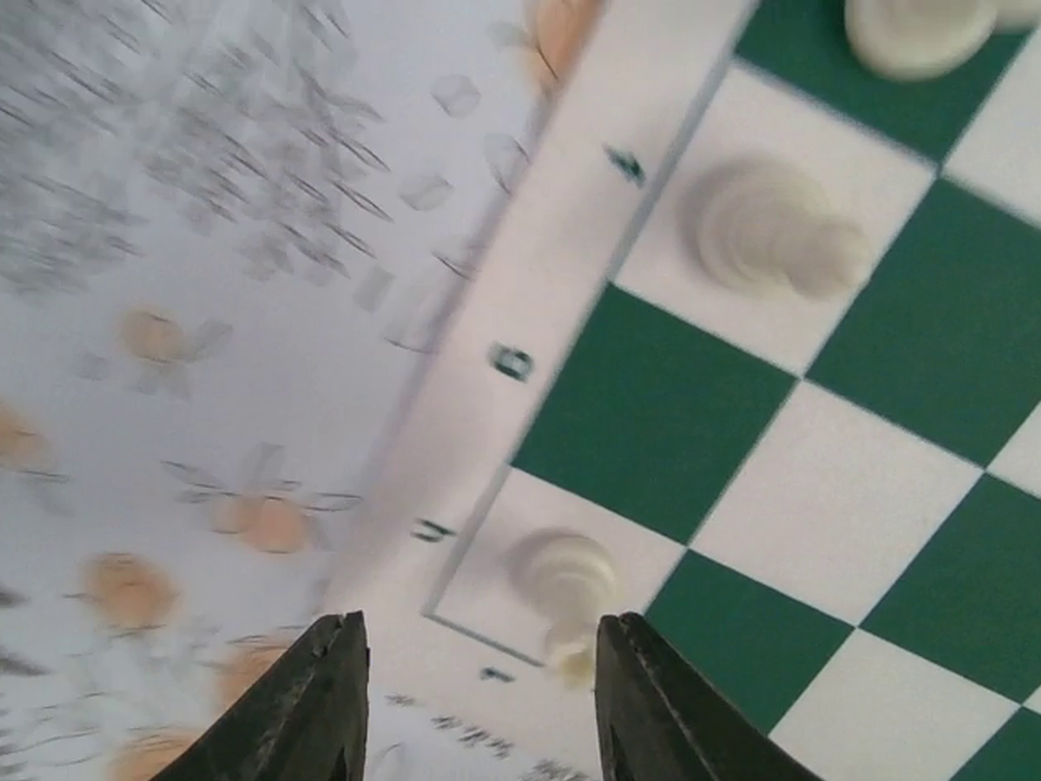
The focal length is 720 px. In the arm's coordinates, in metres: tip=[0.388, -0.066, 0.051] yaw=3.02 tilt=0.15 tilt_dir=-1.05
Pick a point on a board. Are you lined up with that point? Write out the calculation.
Board: at (854, 470)
Going straight down, the gripper lands at: (499, 508)
Error right in the picture ≈ 0.063 m
Error up in the picture ≈ 0.010 m
Picture right, in the arm's axes = (cos(yaw), sin(yaw)) = (cos(3.02), sin(3.02)) = (-0.993, 0.121)
Picture up, in the arm's axes = (-sin(yaw), cos(yaw)) = (-0.121, -0.993)
Move = error right · picture right + error up · picture up = 0.063 · (-0.993, 0.121) + 0.010 · (-0.121, -0.993) = (-0.064, -0.002) m
New position = tip + move = (0.388, -0.066) + (-0.064, -0.002) = (0.324, -0.068) m
Length of the move = √((-0.064)² + (-0.002)²) = 0.064 m
Lined up (within 0.02 m)? 0.064 ≥ 0.02, so no
